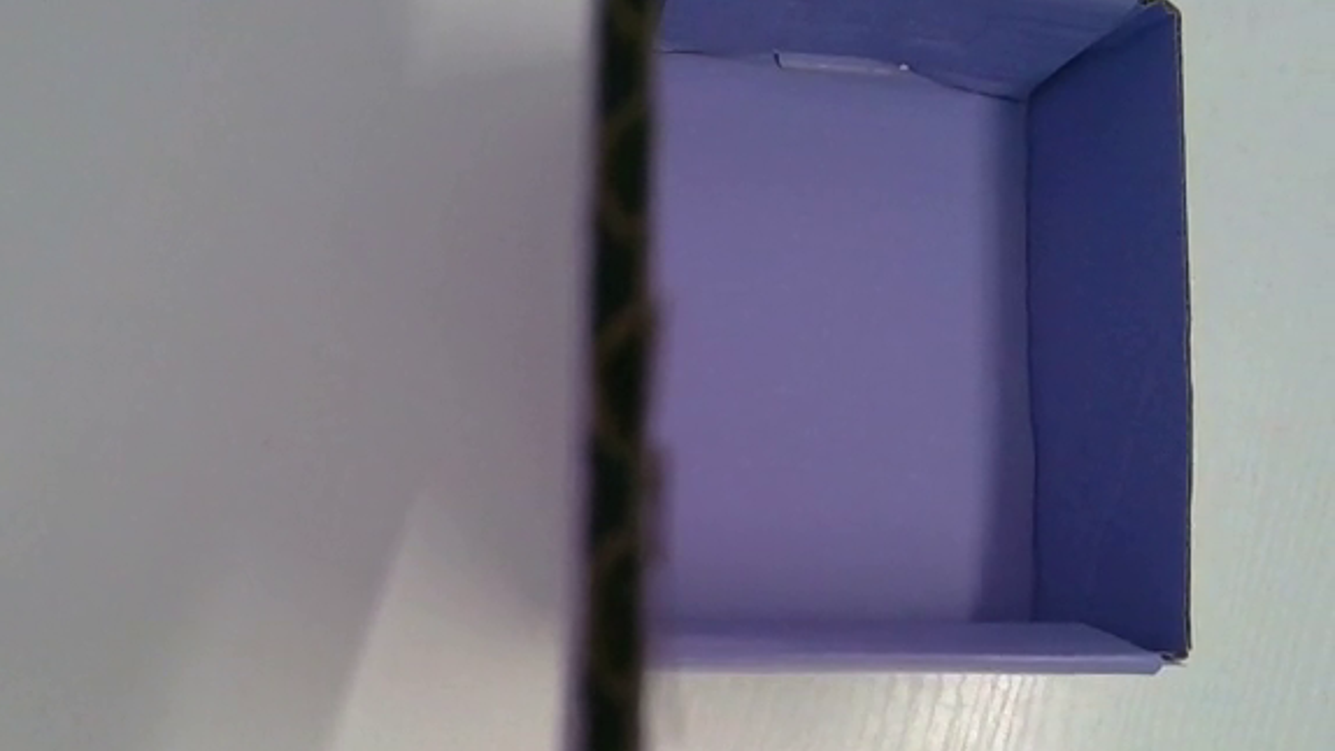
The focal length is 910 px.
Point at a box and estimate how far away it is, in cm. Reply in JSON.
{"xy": [924, 398], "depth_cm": 23.2}
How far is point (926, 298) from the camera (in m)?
0.234
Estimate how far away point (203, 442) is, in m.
0.214
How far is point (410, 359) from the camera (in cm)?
22.0
